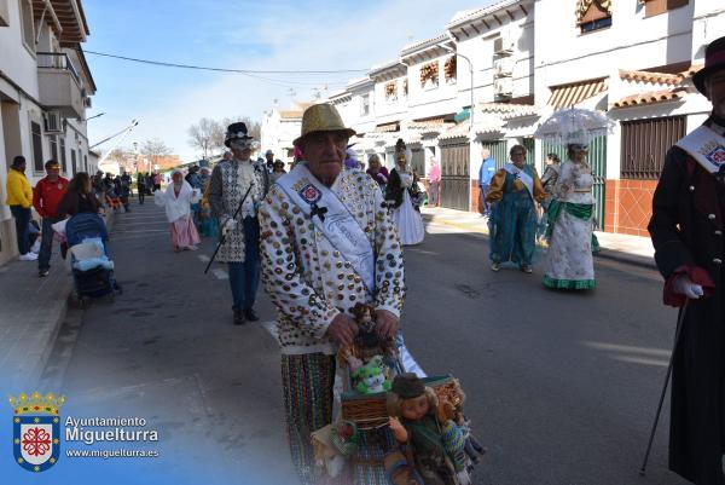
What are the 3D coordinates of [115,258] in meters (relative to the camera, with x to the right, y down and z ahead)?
(-4.84, 0.31, 12.02)

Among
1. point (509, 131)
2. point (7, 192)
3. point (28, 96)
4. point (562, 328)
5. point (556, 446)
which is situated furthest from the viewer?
point (509, 131)

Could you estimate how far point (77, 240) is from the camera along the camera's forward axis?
7.66 m

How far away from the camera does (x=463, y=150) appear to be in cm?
2194

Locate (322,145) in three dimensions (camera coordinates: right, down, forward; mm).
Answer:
(-170, -405, 2570)

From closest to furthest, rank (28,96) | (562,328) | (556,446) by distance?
(556,446) → (562,328) → (28,96)

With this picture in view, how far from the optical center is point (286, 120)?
64.6 m

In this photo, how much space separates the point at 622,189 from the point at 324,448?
13.2 metres

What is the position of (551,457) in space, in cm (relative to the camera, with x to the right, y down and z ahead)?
(109, 124, 353)

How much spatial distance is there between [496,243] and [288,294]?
753 cm

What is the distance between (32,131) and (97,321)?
33.4 feet

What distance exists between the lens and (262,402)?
4426 millimetres

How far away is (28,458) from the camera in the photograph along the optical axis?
2951mm

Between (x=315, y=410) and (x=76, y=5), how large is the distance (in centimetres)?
2134

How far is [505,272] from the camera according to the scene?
9383 millimetres

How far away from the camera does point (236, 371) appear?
5066 millimetres

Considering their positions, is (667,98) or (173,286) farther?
(667,98)

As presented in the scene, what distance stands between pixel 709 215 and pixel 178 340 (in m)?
4.84

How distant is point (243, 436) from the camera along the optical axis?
3.87 metres

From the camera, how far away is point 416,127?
25.4m

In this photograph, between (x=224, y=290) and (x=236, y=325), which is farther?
(x=224, y=290)

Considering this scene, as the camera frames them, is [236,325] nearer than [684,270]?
No

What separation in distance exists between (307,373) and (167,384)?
2.60 m
